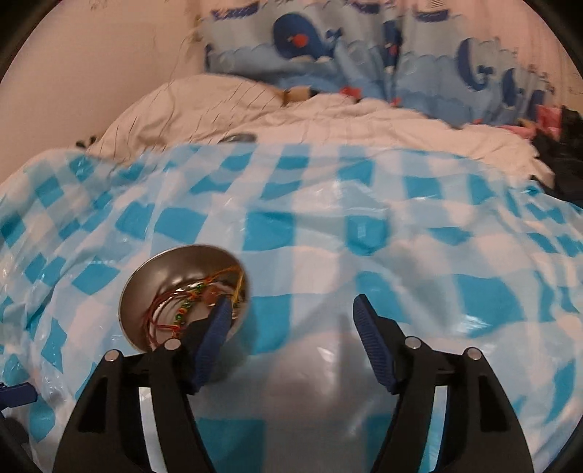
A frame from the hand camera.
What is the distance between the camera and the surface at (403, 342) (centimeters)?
approximately 7.5 centimeters
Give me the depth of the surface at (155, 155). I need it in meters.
approximately 0.439 meters
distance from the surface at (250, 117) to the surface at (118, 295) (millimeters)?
approximately 654 millimeters
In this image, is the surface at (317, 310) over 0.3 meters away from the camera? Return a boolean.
false
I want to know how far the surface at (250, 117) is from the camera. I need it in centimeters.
approximately 63.2 centimeters
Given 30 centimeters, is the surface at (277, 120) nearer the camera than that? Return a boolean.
false
